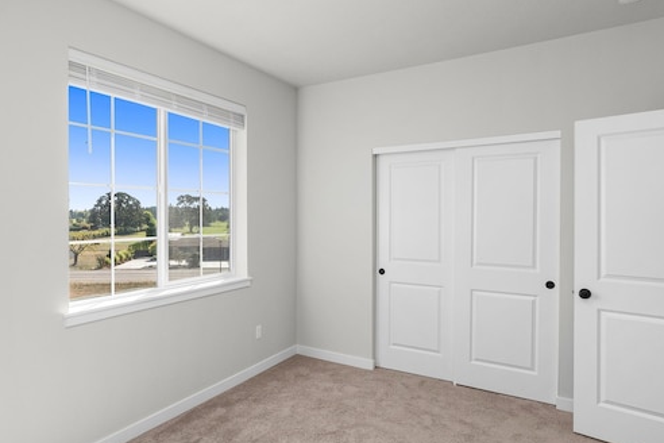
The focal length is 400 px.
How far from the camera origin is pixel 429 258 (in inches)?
142

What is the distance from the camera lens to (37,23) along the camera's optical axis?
6.74ft

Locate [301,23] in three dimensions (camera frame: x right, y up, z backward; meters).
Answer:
(-0.21, 1.34, -2.73)

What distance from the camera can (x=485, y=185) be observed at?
3.31m

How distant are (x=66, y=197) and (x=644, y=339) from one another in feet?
11.3

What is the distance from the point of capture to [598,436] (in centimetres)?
258

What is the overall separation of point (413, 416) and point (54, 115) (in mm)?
2943

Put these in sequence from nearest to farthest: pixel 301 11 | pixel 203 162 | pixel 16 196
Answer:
1. pixel 16 196
2. pixel 301 11
3. pixel 203 162

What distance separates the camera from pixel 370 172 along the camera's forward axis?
3.78 m

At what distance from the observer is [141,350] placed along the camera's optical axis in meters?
2.59

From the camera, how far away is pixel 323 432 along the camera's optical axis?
2.63 m

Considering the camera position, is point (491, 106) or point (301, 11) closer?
point (301, 11)

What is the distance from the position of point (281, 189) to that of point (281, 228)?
0.38 m

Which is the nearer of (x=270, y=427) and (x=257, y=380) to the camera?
(x=270, y=427)

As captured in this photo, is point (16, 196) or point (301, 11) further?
point (301, 11)

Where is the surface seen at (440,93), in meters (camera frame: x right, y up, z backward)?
(0.92, 1.09, -3.46)

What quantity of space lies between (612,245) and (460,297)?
47.5 inches

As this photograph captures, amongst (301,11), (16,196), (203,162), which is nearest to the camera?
(16,196)

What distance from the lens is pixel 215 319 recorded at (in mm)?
3182

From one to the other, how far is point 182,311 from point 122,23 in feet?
6.36

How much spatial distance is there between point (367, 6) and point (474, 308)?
8.00 feet

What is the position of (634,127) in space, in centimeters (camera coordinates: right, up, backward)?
(180, 56, -245)

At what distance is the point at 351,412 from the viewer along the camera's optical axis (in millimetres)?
2918
